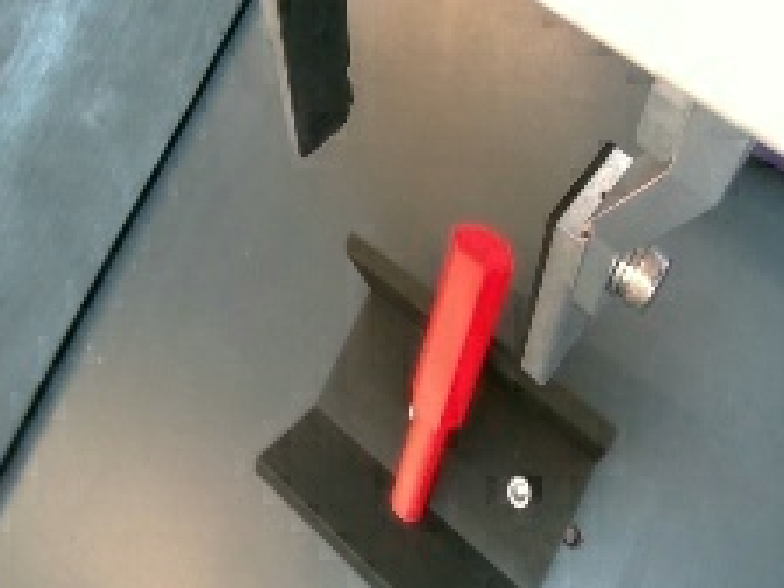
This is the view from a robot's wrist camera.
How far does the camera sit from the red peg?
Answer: roughly 174 millimetres
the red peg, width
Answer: roughly 21 millimetres
